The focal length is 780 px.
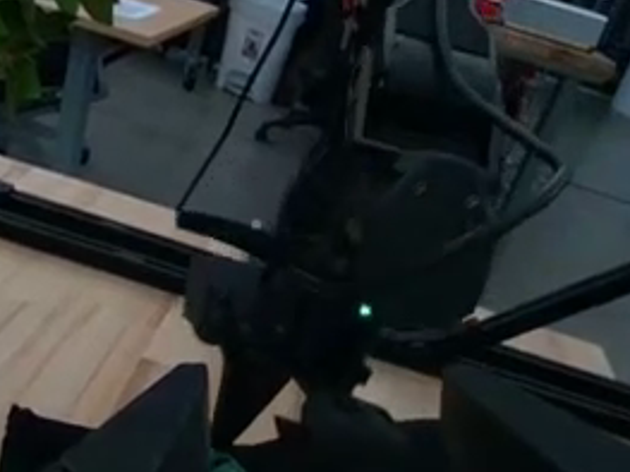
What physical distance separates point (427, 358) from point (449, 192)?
1.398 ft

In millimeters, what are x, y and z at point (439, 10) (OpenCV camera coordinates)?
(66, -121, 430)

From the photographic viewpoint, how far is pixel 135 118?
3886 mm

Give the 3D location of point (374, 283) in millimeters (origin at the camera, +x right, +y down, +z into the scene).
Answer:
(26, 22, 355)

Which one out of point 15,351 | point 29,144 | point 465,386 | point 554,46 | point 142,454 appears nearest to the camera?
point 142,454

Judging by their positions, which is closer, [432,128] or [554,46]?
[432,128]

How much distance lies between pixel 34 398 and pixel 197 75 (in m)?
4.497

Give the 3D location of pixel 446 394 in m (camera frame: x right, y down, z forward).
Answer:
(0.017, 0.021, 0.105)

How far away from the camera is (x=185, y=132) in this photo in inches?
154.16

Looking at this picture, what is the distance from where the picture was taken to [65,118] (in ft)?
8.511

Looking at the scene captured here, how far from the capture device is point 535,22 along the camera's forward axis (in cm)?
248.0

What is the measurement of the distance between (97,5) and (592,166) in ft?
16.918

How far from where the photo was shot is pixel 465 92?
1.320 ft

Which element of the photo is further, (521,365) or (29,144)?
(29,144)

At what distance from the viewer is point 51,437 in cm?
49.3

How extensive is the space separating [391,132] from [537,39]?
2.197 metres

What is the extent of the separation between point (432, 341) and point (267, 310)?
393 millimetres

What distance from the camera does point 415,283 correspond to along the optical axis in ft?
1.167

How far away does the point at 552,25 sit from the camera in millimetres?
2475

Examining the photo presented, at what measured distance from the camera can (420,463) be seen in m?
0.607

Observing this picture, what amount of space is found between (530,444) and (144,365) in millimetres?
579

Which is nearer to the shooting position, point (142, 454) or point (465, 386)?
point (142, 454)

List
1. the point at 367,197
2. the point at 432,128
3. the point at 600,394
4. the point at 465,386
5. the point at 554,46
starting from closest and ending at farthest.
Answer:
the point at 465,386
the point at 367,197
the point at 432,128
the point at 600,394
the point at 554,46
